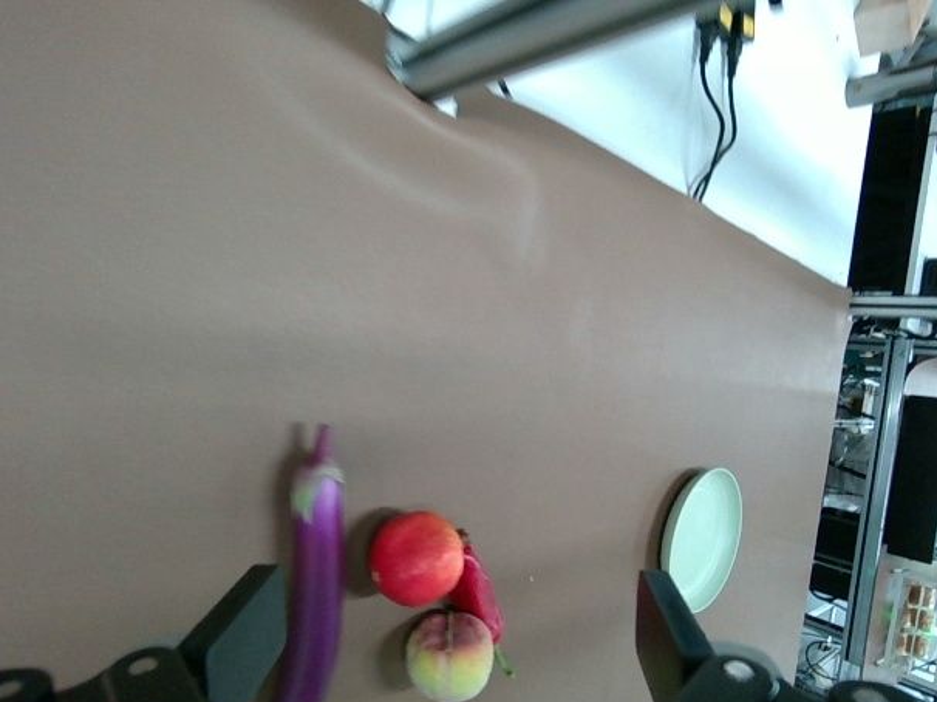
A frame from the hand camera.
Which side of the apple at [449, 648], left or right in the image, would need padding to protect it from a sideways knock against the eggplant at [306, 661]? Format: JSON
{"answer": "left"}
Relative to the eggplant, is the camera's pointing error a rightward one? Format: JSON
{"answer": "yes"}
